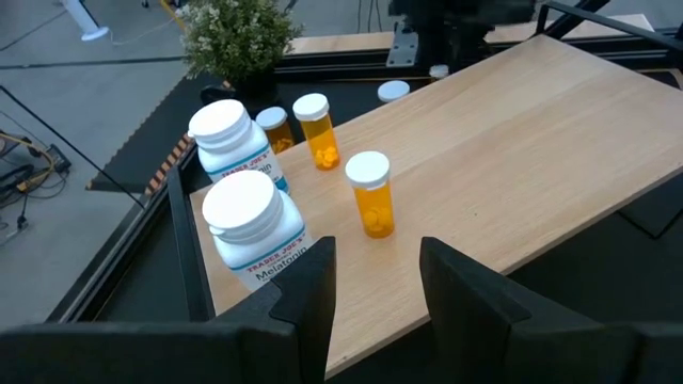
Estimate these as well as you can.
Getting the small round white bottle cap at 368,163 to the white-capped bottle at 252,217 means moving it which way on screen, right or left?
left
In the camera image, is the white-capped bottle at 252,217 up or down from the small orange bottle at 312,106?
down
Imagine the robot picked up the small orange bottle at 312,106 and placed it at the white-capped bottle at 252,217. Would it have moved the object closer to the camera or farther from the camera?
closer
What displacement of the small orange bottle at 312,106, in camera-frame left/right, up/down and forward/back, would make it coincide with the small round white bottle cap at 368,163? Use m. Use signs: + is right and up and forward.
[+0.039, -0.048, -0.052]
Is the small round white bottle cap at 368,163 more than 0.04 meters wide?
Nope.
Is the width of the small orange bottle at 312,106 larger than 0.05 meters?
Nope.
